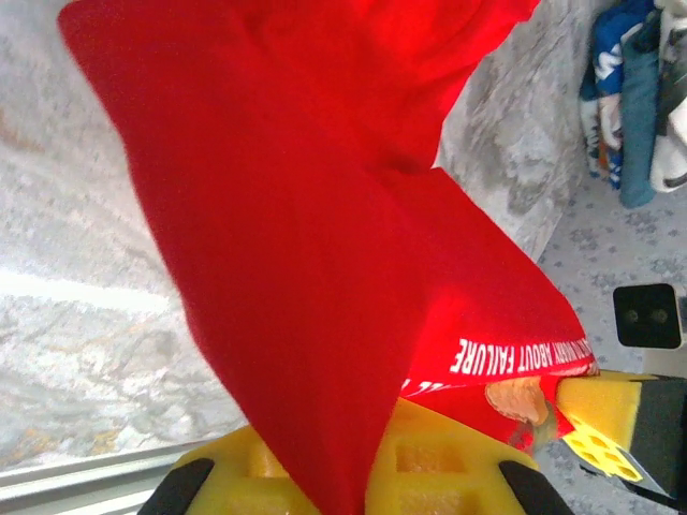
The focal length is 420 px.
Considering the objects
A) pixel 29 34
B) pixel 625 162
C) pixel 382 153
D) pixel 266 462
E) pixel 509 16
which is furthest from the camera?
pixel 625 162

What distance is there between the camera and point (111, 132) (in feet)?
0.606

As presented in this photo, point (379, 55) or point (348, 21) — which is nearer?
point (348, 21)

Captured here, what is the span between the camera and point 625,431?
0.666 feet

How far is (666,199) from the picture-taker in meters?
0.666

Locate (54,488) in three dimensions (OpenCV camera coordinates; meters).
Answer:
(-0.170, 0.133, 0.240)

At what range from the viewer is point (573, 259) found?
0.724 metres

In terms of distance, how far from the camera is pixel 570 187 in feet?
2.161

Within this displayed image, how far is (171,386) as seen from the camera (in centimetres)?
26.8

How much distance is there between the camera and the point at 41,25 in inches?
6.08

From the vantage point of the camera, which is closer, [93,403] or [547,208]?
[93,403]

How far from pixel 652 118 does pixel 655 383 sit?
1.323 ft

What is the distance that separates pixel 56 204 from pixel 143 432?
0.529 ft

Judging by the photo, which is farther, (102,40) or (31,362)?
(31,362)

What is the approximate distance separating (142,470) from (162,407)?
0.171 feet

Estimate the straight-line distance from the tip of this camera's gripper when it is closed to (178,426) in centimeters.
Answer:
24.1

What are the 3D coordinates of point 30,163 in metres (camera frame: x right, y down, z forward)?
(-0.129, -0.038, 0.169)

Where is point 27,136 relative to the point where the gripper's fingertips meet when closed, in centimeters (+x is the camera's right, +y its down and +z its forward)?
(-12.9, -8.3, 7.2)

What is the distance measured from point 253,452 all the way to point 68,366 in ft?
0.649

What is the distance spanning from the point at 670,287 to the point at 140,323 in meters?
0.312

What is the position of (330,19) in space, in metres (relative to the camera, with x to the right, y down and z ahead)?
(-0.010, -0.130, 0.228)

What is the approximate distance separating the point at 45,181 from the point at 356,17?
0.590 ft

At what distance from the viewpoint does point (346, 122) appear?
0.259m

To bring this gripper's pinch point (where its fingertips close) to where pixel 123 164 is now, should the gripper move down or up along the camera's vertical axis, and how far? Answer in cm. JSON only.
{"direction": "up", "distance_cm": 7.8}

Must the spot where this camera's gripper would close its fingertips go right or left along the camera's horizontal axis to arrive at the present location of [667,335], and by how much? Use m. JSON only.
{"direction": "right", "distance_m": 0.192}

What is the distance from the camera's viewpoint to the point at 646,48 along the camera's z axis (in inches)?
17.35

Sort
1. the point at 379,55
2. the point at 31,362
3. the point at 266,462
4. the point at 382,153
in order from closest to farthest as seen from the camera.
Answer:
the point at 266,462 → the point at 31,362 → the point at 379,55 → the point at 382,153
